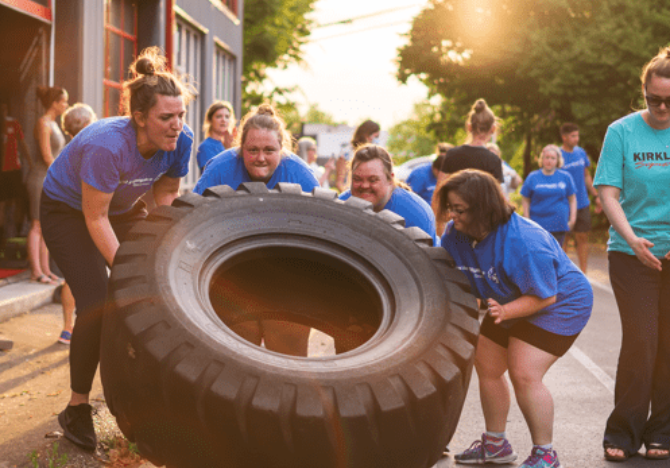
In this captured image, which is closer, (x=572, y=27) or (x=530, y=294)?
(x=530, y=294)

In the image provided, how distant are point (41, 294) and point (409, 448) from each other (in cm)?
584

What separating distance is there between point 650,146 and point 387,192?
136 centimetres

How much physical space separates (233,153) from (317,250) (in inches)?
42.7

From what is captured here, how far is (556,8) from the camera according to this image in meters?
24.0

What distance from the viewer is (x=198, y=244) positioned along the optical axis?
378cm

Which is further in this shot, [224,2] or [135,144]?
[224,2]

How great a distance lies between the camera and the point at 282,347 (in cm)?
487

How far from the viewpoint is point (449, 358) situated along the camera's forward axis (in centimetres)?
343

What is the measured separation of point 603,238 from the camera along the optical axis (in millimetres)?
20784

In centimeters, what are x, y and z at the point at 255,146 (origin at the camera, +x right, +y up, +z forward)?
(-40, 44, 469)

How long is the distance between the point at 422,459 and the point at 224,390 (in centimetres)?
79

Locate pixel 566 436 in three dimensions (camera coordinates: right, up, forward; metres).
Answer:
(1.28, -1.11, 5.21)

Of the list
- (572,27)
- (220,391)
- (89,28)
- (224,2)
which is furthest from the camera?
(572,27)

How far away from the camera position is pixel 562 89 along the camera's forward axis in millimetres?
22969

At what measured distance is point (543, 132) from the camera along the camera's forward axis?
26029 mm

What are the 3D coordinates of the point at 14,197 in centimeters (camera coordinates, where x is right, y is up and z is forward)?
(-347, 39, 1002)

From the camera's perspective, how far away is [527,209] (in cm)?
1094

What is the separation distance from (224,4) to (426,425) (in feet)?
55.4

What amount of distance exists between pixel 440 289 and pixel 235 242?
89 centimetres

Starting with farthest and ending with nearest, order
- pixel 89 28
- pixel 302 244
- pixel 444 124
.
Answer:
pixel 444 124 > pixel 89 28 > pixel 302 244

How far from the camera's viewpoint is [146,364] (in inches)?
125

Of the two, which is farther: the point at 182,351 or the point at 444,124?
the point at 444,124
